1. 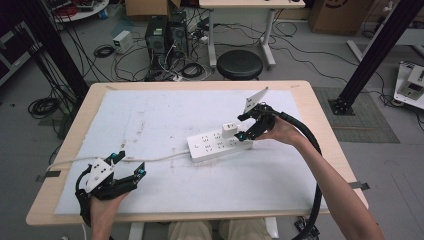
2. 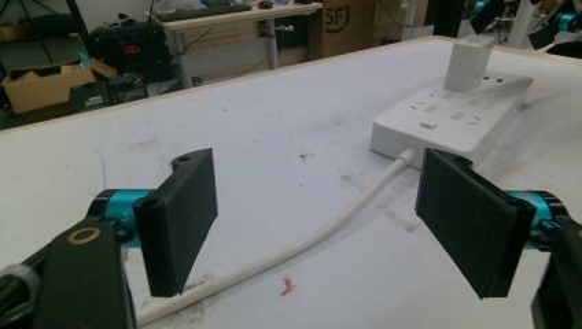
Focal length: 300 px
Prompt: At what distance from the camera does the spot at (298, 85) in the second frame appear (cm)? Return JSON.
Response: {"estimate_cm": 44.5}

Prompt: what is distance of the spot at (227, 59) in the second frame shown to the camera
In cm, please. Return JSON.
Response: {"estimate_cm": 188.3}

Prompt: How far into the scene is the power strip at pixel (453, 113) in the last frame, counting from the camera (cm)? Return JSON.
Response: {"estimate_cm": 27.9}

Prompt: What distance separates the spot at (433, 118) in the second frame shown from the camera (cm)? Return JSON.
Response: {"estimate_cm": 27.3}

